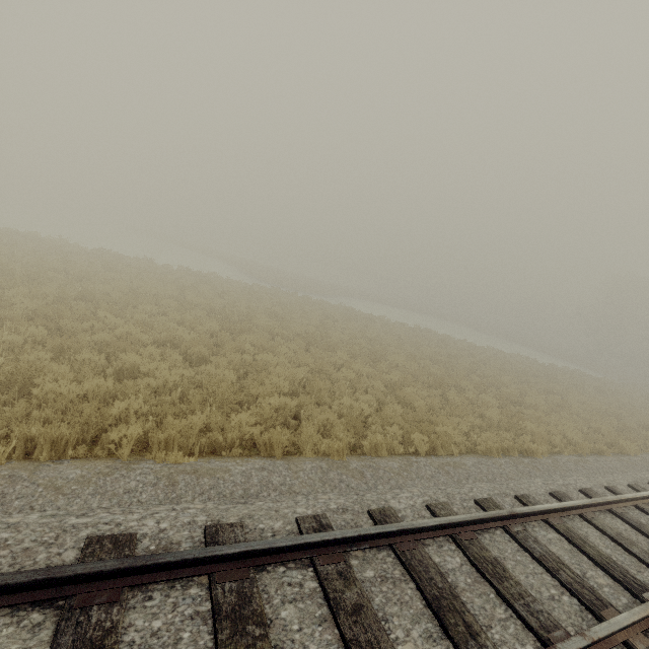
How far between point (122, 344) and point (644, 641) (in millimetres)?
10276

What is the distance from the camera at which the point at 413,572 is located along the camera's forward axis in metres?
3.70

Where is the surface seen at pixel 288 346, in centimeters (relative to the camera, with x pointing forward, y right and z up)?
(1305, -145, -88)

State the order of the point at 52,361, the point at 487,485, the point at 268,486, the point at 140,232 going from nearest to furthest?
the point at 268,486 < the point at 487,485 < the point at 52,361 < the point at 140,232

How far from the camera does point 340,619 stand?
299 centimetres

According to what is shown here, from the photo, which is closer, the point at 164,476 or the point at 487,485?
the point at 164,476

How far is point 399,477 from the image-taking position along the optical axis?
5824mm

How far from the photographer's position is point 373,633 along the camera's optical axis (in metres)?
2.95

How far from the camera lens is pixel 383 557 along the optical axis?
3.86 metres

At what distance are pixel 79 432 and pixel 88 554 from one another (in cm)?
273

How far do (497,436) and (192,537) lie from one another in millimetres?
8898

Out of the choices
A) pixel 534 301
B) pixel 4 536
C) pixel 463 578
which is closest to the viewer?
pixel 4 536

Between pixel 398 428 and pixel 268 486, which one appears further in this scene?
pixel 398 428

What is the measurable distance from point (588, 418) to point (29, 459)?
1906 centimetres

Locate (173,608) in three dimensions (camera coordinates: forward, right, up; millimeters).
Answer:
(2754, -1278, -2414)

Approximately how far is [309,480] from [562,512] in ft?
14.9

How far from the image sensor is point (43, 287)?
11.4 metres

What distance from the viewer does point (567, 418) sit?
13.8 metres

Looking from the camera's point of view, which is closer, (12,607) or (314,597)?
(12,607)

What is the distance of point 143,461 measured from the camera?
15.5 ft

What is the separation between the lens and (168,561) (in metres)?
2.90
